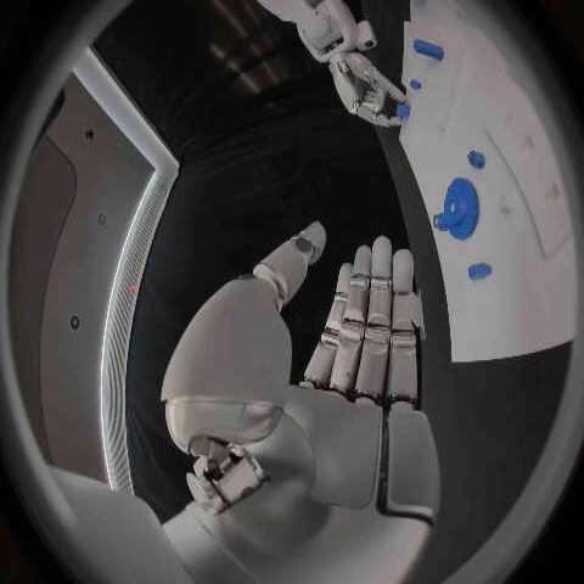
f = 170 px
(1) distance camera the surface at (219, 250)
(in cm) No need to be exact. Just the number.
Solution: 82
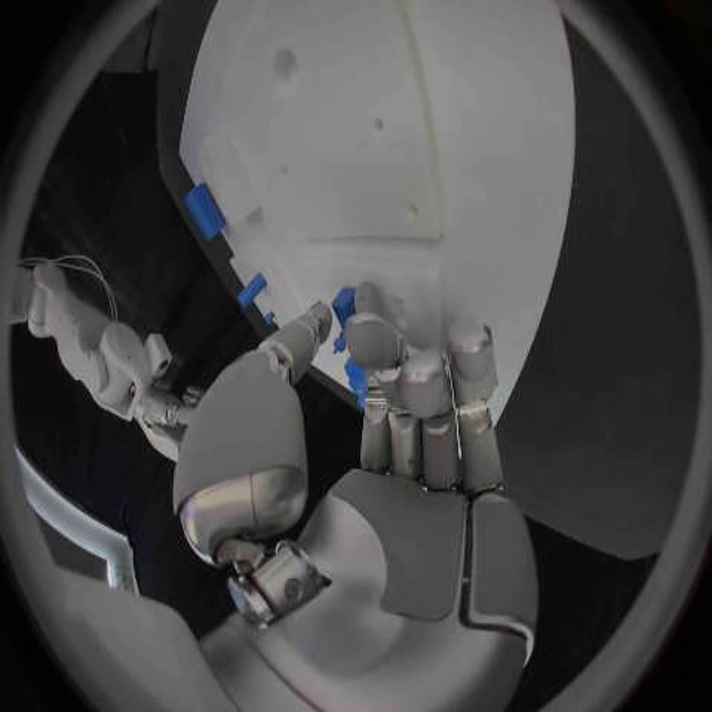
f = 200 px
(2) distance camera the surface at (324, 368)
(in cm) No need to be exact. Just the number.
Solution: 37
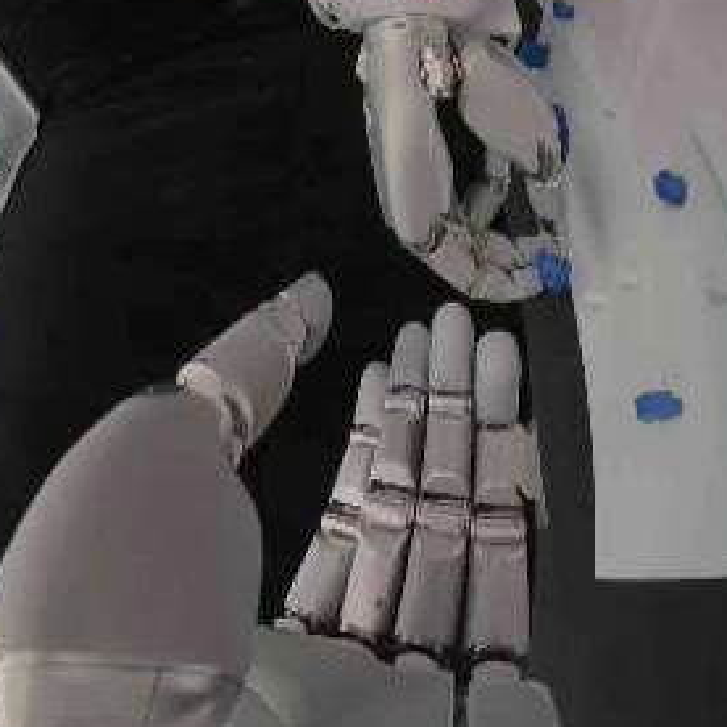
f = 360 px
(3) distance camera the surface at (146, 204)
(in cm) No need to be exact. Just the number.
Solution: 84
